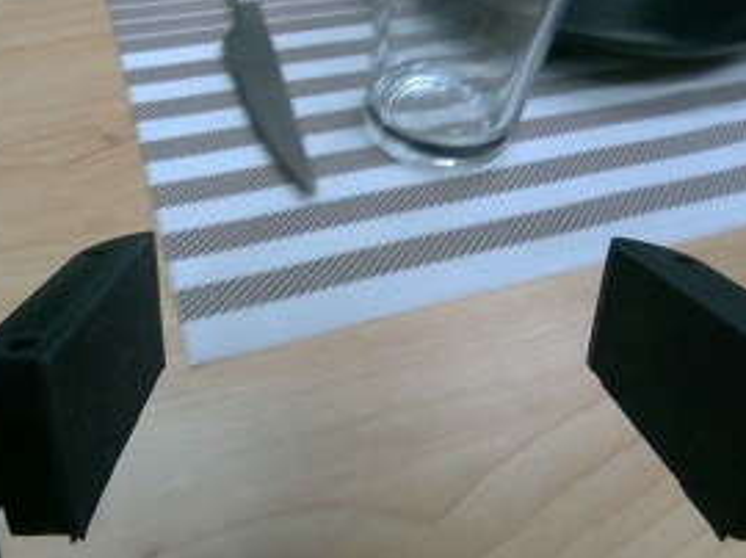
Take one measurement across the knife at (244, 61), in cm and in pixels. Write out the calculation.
Actual span ≈ 2.0 cm
Endpoints: (225, 67), (272, 53)
Span in pixels = √((272 − 225)² + (67 − 53)²) = 49 px
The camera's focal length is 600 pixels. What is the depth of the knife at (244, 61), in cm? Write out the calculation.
Distance = focal length × actual span / span in pixels = 600 × 2.0 / 49 = 24.5 cm
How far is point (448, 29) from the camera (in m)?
0.177
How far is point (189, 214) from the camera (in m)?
0.198
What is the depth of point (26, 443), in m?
0.067
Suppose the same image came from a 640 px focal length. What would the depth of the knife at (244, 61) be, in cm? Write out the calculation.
Distance = focal length × actual span / span in pixels = 640 × 2.0 / 49 = 26.1 cm
